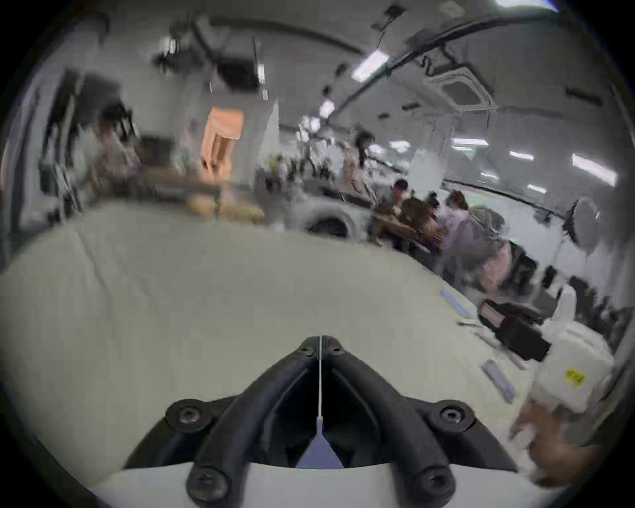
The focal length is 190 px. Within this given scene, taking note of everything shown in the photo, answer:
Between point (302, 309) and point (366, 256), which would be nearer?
point (302, 309)

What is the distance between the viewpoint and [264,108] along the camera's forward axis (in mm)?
4445

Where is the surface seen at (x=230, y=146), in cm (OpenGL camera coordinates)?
(-266.3, 330.9, -475.8)

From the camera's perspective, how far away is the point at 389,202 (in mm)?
1665

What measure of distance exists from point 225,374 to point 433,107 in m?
8.232

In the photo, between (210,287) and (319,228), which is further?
(319,228)

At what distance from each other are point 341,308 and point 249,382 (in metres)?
0.306

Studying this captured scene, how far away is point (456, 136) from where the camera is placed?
474.9cm

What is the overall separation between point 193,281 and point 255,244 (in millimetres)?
345

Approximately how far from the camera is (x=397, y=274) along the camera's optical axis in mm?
847

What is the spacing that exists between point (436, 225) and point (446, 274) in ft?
1.499

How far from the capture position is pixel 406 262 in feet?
3.562

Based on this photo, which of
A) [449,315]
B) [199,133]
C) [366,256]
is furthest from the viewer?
[199,133]

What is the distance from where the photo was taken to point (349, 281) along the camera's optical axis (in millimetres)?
641

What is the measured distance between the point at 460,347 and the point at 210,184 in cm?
130.2

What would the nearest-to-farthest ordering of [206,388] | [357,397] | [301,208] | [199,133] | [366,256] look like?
1. [357,397]
2. [206,388]
3. [366,256]
4. [301,208]
5. [199,133]

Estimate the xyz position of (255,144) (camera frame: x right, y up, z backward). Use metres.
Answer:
(-1.892, 3.337, -4.904)

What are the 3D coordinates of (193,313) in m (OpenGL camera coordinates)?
(-0.249, -0.118, -0.313)

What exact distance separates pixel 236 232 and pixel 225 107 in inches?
239.86

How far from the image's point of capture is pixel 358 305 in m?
0.515

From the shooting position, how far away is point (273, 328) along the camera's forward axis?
35.5 cm

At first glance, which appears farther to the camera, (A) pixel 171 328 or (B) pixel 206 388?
(A) pixel 171 328

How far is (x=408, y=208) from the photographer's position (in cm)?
151.4
